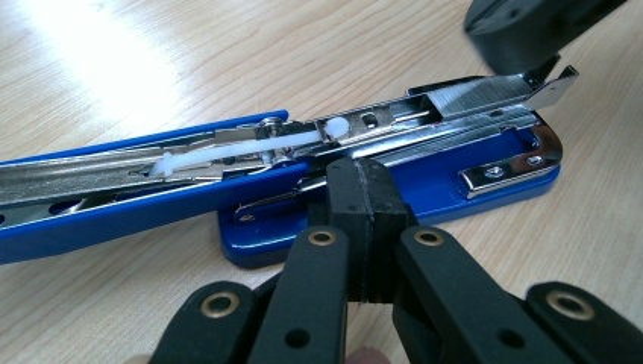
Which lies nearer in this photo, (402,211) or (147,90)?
(402,211)

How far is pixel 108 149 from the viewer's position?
0.10 metres

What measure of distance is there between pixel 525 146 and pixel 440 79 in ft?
0.20

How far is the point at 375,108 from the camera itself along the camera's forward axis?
0.356 feet

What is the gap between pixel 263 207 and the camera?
0.341ft

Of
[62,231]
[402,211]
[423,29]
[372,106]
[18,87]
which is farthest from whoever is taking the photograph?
[423,29]

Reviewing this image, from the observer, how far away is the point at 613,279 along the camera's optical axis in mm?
110

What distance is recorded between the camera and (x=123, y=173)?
0.300 ft

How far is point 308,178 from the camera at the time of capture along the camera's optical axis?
0.10 metres

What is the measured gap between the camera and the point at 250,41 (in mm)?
183

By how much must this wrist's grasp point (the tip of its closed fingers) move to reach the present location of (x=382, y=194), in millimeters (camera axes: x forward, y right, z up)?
(-46, 2, 4)

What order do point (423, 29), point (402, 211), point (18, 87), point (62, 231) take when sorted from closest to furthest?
point (402, 211)
point (62, 231)
point (18, 87)
point (423, 29)

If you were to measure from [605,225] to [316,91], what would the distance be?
0.13 meters

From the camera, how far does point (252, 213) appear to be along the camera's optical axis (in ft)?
0.34

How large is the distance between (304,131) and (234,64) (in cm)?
9.1

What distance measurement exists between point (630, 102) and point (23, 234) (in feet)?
0.80

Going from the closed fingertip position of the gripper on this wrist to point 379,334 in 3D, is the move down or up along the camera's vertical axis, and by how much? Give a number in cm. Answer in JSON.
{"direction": "down", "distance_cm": 3.9}

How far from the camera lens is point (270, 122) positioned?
4.09 inches

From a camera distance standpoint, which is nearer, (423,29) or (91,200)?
(91,200)

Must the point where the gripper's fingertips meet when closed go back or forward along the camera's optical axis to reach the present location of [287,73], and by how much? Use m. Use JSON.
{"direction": "forward", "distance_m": 0.056}

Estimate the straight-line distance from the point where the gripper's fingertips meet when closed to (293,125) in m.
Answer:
0.03

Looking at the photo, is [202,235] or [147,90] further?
[147,90]

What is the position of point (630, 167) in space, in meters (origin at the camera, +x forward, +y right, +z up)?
(0.137, 0.130, 0.006)

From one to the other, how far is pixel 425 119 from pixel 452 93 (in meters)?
0.02

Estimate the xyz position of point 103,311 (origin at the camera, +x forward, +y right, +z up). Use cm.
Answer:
(10.1, -6.7, -4.1)

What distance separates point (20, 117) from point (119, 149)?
0.09 meters

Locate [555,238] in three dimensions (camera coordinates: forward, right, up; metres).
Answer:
(0.118, 0.085, -0.021)
